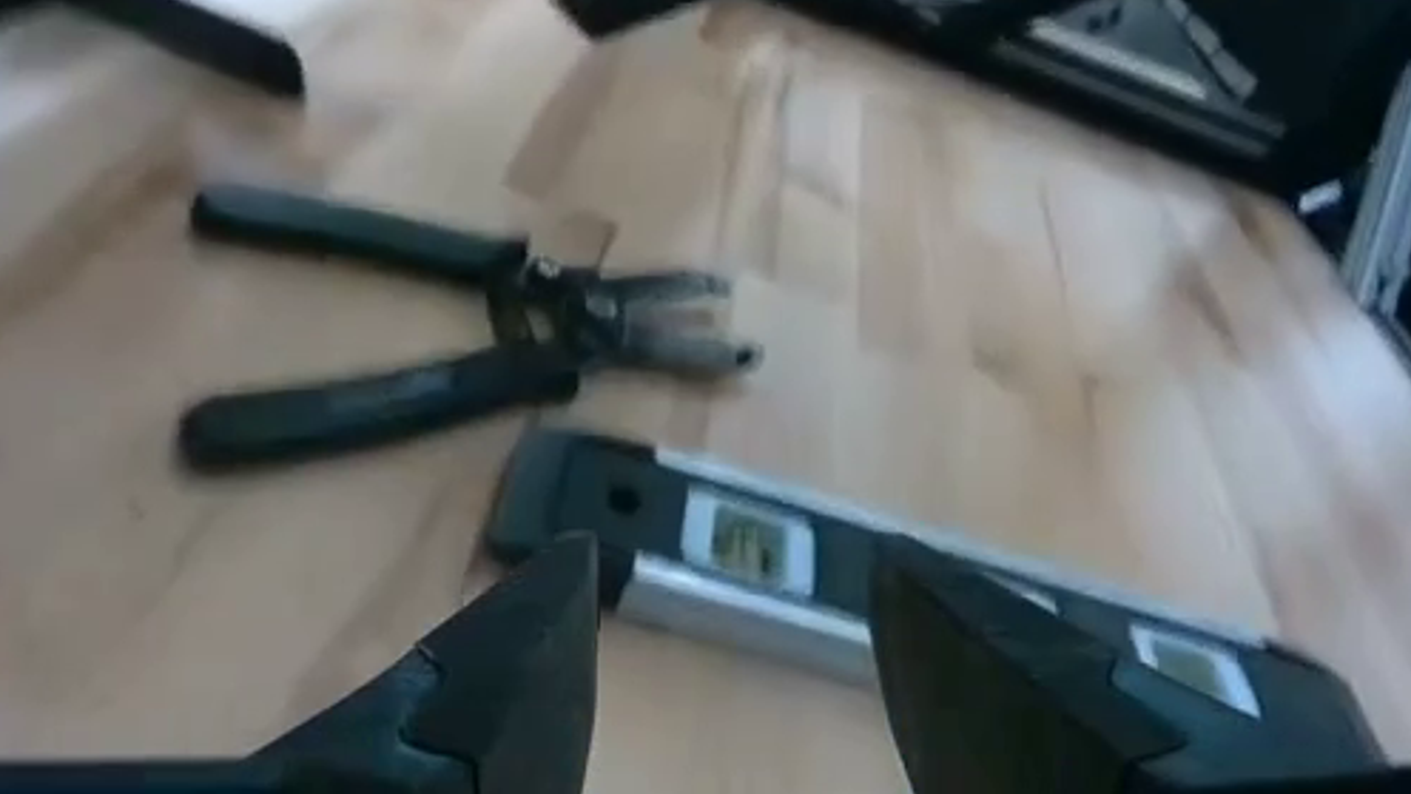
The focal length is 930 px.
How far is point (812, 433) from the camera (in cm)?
26.7
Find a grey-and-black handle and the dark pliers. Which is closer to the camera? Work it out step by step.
Grey-and-black handle: at (257, 217), depth ~ 25.3 cm
Dark pliers: at (300, 419), depth ~ 20.8 cm
Comparison: 20.8 < 25.3
Answer: dark pliers
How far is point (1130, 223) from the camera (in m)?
0.45
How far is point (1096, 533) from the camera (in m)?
0.27
